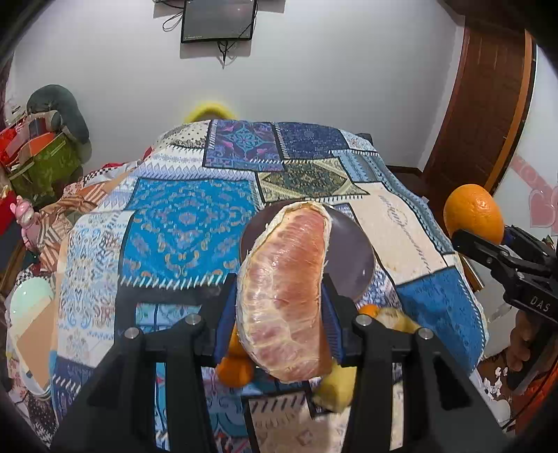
measured depth of the point at column 405, row 146 = 68.4 inches
the point at column 446, row 197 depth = 62.6 inches
the point at column 459, row 208 vs the point at column 206, row 113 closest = The point at column 459, row 208
more distant of the point at column 408, row 104 / the point at column 169, row 302 = The point at column 408, row 104
